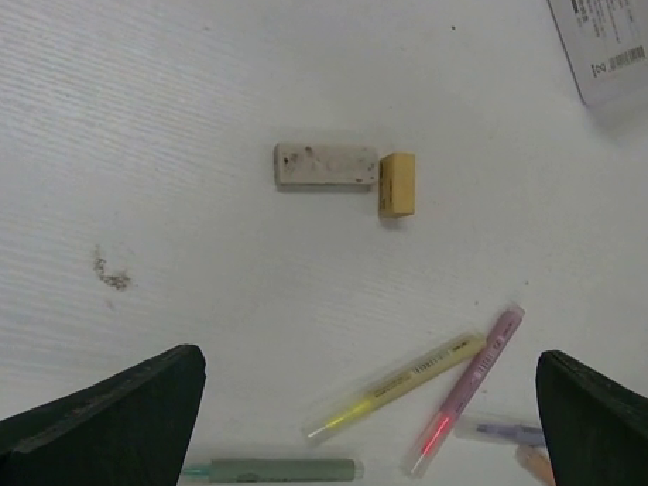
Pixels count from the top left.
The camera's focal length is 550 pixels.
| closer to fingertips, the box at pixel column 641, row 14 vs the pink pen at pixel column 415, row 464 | the pink pen |
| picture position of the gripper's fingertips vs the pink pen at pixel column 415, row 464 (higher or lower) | higher |
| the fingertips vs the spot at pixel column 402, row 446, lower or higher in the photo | higher |
